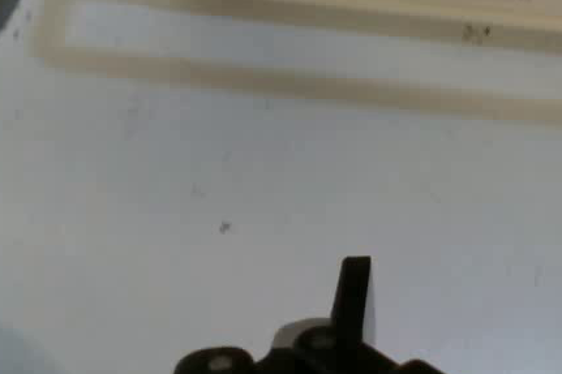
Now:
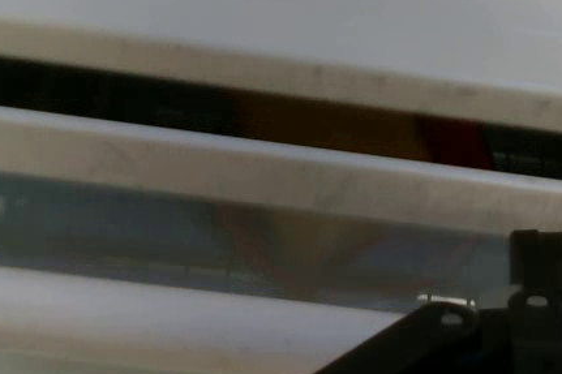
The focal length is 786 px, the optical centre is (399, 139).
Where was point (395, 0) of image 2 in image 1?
out of view
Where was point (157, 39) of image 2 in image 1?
out of view
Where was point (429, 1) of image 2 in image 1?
out of view
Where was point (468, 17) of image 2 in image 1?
out of view
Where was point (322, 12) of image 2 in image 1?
out of view
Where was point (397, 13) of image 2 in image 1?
out of view
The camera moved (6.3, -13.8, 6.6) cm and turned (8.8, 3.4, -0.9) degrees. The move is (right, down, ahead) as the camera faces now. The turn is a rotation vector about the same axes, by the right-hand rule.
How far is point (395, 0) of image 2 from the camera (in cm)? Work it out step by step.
Match in image 1: out of view, so can't triangulate
Estimated depth ≈ 23.6 cm
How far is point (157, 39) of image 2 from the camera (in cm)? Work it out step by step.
Match in image 1: out of view, so can't triangulate
Estimated depth ≈ 21.8 cm
